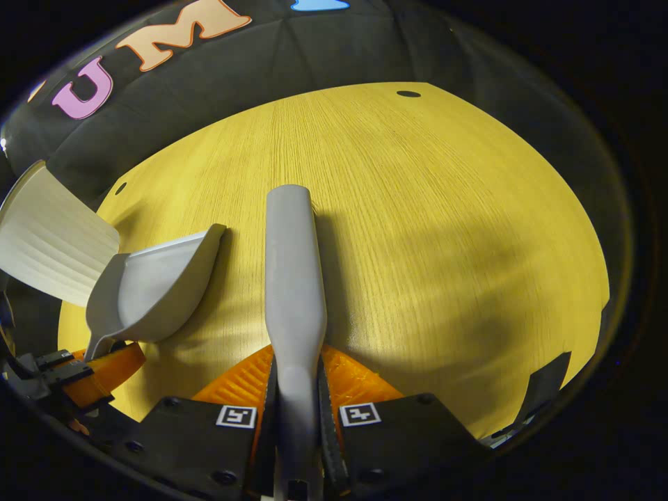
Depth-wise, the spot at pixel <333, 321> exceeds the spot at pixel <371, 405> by 8.6 cm.
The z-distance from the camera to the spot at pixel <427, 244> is 17.7 cm.
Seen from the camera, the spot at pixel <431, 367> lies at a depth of 12.9 cm.
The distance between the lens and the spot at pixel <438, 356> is 13.2 cm.
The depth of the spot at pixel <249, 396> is 7.6 cm.
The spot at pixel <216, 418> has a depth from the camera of 5.2 cm.
